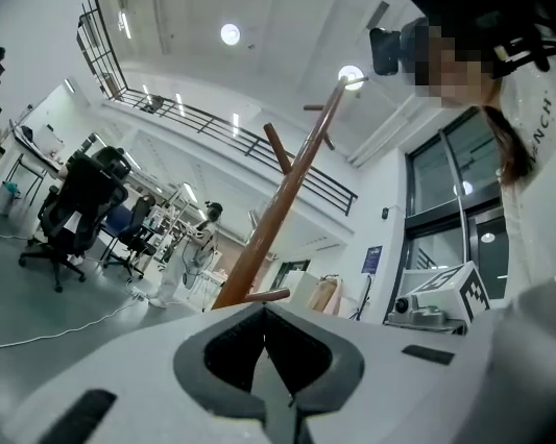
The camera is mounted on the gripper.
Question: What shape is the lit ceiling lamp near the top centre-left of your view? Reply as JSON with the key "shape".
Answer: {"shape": "round"}

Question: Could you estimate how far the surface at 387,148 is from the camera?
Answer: 10.6 ft

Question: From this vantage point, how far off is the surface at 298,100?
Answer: 11.9 ft

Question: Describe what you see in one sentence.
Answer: My gripper is at a light-coloured surface in a bright, high-ceilinged workspace, with a brown wooden stand with pegs rising ahead, a person leaning in at the upper right, and office chairs and another person in the background.

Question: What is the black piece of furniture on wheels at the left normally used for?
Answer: Sitting on

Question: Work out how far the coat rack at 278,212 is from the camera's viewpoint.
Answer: 0.7 ft

